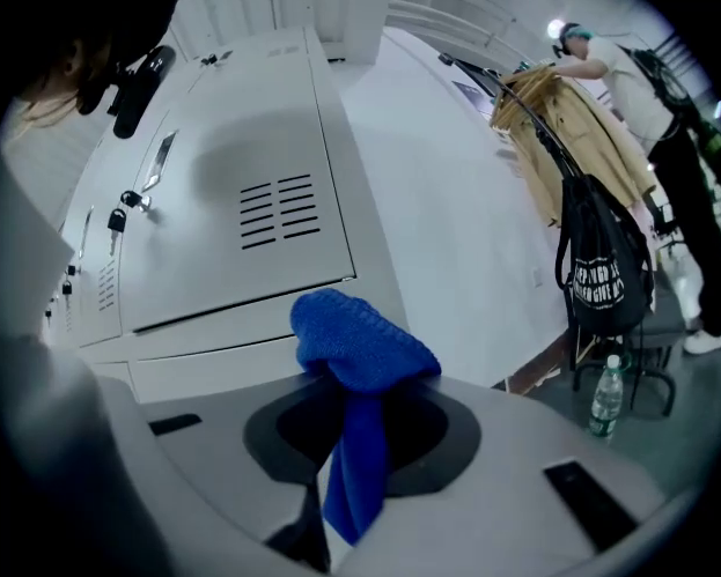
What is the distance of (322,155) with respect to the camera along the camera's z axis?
0.455 ft

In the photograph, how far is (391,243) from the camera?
61.6cm

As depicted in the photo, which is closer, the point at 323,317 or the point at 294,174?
the point at 323,317

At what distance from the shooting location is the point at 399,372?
7.7cm

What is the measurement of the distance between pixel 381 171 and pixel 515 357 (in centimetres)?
102.1

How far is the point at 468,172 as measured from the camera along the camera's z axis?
0.704m

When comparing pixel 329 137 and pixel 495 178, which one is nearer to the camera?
pixel 329 137

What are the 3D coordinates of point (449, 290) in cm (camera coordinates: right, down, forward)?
(33.6, 1.0, 61.9)

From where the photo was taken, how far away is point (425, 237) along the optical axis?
2.086 feet

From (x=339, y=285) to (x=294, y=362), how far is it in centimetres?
6.8

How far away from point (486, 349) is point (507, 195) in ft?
2.689

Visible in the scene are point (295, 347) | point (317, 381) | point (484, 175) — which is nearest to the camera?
point (317, 381)

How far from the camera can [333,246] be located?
13.2 cm

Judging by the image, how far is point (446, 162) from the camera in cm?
69.8

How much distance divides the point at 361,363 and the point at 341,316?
0.025 m

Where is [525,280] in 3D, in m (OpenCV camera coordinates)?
(0.808, -0.035, 0.663)

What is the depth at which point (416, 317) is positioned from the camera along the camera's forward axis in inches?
23.41

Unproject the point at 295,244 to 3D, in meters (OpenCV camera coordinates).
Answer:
(-0.050, -0.034, 0.130)

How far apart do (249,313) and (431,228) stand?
0.685 m

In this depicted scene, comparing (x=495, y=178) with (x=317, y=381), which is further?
(x=495, y=178)

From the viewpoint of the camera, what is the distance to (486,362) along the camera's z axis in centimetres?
59.6

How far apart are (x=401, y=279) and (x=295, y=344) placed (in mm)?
521

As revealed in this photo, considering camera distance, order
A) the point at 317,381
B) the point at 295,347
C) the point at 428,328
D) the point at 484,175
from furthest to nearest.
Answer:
the point at 484,175, the point at 428,328, the point at 295,347, the point at 317,381
